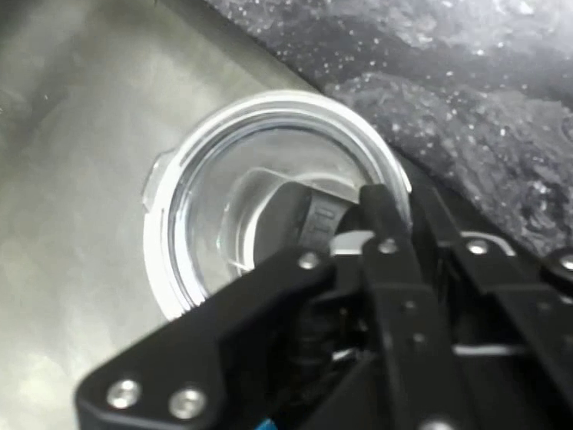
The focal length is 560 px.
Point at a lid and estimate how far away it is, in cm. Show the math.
Position in the image: (283, 140)
Edges: (144, 234), (382, 139)
Apparent span = sqrt((382 - 144)^2 + (234 - 139)^2) = 256 px
Real span ≈ 8.6 cm
Distance from the camera = focal length * real span / apparent span = 560 * 8.6 / 256 = 18.8 cm
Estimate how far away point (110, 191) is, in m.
0.364
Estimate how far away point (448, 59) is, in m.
0.177
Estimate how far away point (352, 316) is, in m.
0.124
